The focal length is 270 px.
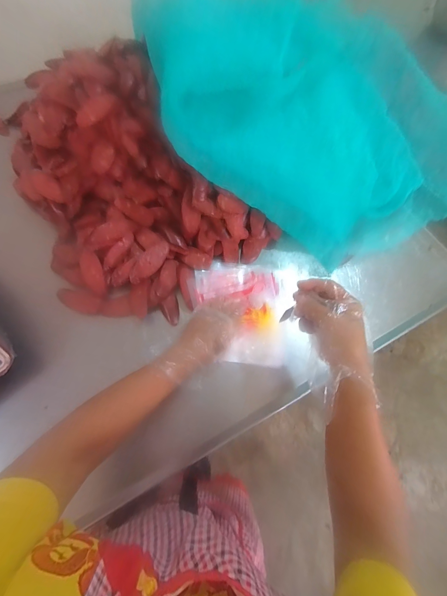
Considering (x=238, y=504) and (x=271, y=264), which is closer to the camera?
(x=271, y=264)

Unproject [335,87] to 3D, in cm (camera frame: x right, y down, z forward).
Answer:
(20.8, -39.0, 50.2)

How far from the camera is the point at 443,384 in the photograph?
140.4cm

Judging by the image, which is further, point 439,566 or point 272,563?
point 439,566

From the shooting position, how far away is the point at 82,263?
50.7 centimetres

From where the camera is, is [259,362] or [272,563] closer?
[259,362]

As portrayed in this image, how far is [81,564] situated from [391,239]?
703 mm

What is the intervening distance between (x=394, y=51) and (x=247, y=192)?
55.3 centimetres

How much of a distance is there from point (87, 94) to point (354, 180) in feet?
1.652

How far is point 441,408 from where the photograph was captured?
4.559ft

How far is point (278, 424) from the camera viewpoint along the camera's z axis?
1269 millimetres

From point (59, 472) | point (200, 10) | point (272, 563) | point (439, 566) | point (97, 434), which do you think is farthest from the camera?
point (439, 566)

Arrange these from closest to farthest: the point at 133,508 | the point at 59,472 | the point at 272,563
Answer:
the point at 59,472 → the point at 133,508 → the point at 272,563

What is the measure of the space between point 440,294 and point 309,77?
0.488 meters

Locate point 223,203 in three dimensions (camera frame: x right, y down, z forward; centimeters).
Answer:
(0.0, -18.0, 51.8)

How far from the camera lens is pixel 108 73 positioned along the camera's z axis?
0.488 metres

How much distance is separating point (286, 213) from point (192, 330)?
27.7 cm

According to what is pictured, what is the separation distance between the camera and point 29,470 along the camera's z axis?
264 mm

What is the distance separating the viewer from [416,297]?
55.4 cm

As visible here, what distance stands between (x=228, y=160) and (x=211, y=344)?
31.4 cm

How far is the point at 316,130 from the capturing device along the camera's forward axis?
489 mm

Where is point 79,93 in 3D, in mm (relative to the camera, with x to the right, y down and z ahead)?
(-257, -365, 484)

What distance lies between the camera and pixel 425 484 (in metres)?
1.226
